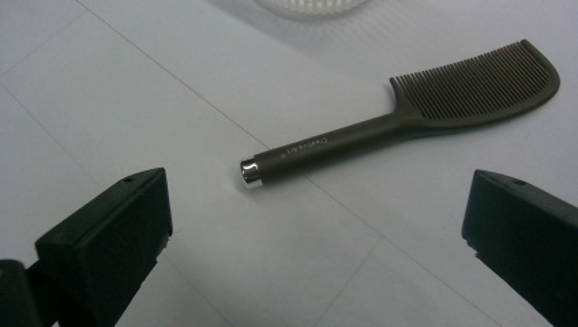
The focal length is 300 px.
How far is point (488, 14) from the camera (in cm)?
22.2
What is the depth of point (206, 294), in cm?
16.9
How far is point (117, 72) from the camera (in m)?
0.23
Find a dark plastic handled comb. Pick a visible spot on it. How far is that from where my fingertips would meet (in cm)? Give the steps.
Where the fingertips would meet: pixel (312, 180), depth: about 11.2 cm
Dark plastic handled comb: pixel (466, 94), depth: about 19.3 cm
Ahead = object depth - fingertip depth = 19.3 - 11.2 = 8.1 cm
Right of the fingertips: about 10.8 cm
Down from the fingertips: about -5.1 cm
Distance = sqrt(ahead^2 + right^2 + down^2) = sqrt(8.1^2 + 10.8^2 + (-5.1)^2) = 14.4 cm
